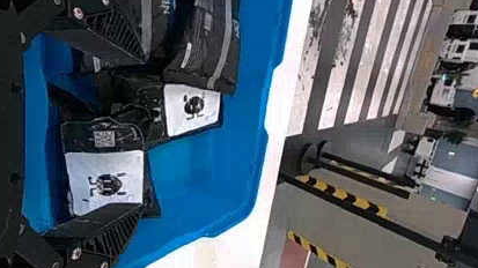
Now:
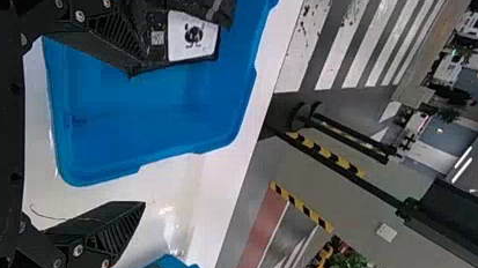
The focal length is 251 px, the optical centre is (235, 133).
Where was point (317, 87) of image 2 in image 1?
[320, 126]
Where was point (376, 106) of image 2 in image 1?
[382, 137]
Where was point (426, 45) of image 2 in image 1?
[416, 74]
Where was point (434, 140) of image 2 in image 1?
[448, 163]
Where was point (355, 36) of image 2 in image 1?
[348, 74]
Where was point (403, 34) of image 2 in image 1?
[392, 67]
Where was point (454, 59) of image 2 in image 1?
[446, 83]
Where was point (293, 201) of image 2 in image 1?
[315, 251]
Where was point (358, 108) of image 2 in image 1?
[363, 141]
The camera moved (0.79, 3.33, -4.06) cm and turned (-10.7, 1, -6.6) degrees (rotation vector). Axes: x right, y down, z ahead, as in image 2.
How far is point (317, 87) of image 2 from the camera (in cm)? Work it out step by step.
In image 1: (320, 126)
Lens distortion: small
Corrected for the turn = (320, 126) rotated by (10.7, -1, 6.6) degrees = (320, 88)
Disparity in x = 320 − 317 = 3 px, too small to triangulate
Depth by eye ≈ 255.0 cm
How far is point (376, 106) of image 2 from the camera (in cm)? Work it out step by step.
In image 1: (382, 137)
Lens distortion: small
Corrected for the turn = (382, 137) rotated by (10.7, -1, 6.6) degrees = (379, 107)
Disparity in x = 379 − 376 = 3 px, too small to triangulate
Depth by eye ≈ 497.9 cm
